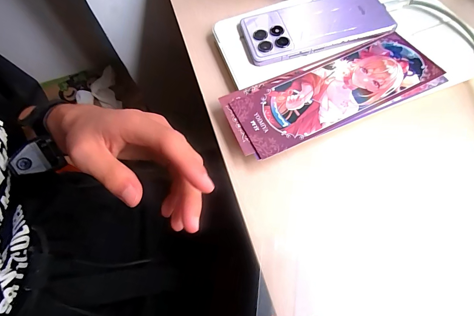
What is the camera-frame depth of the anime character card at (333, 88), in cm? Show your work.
Edges: (233, 132), (425, 56)
Real size across the view: about 19.8 cm
Size in pixels = sqrt((425 - 233)^2 + (132 - 56)^2) = 206 px
Focal length: about 280 px
Depth = focal length * real size / size in pixels = 280 * 19.8 / 206 = 26.9 cm
